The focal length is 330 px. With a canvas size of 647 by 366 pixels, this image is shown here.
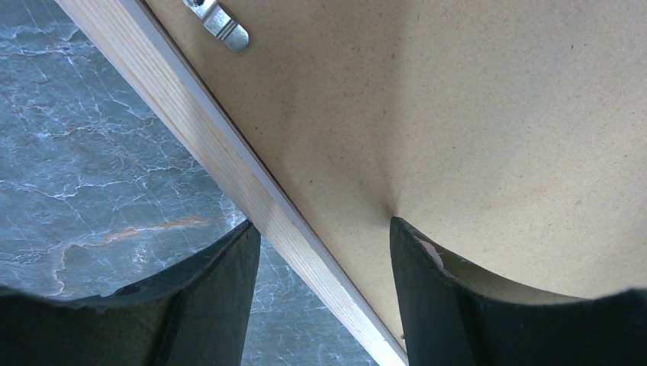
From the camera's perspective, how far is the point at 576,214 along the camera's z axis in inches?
6.33

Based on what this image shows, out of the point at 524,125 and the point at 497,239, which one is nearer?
the point at 524,125

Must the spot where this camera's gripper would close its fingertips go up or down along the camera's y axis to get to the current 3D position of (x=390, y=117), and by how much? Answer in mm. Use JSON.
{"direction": "up", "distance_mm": 43}

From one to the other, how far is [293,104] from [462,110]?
0.063 m

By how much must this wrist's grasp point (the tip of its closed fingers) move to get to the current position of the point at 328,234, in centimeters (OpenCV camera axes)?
(0.2, 0.6, 0.9)

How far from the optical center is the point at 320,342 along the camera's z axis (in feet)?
0.777

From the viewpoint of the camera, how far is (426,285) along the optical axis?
0.305ft

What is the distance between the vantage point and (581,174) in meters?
0.144

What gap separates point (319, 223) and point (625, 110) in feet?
0.428

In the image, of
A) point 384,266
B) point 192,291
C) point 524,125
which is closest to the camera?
point 192,291

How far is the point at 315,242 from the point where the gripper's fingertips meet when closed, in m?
0.014

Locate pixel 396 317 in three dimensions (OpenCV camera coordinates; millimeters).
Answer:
(42, 82, 203)

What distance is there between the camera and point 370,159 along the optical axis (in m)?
0.134

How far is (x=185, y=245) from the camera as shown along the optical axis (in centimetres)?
17.0

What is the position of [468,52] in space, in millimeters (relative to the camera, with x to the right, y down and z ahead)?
(47, -44, 109)

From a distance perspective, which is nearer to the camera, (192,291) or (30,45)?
(192,291)

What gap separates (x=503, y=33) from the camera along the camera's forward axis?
0.106 metres

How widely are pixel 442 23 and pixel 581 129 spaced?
0.075 meters

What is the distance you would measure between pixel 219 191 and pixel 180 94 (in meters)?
0.051

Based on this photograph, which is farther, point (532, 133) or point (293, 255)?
point (293, 255)

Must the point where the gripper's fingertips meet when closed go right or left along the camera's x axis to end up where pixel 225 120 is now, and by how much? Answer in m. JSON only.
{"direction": "left", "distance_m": 0.036}

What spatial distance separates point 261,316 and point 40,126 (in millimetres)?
154

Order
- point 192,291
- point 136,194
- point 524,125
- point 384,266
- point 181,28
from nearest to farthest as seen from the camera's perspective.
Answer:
point 192,291 < point 181,28 < point 524,125 < point 136,194 < point 384,266

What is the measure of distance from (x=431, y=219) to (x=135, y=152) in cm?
13.4

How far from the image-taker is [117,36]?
0.339 feet

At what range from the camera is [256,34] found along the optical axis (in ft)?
0.345

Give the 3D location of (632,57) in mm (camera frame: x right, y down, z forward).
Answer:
(106, -44, 114)
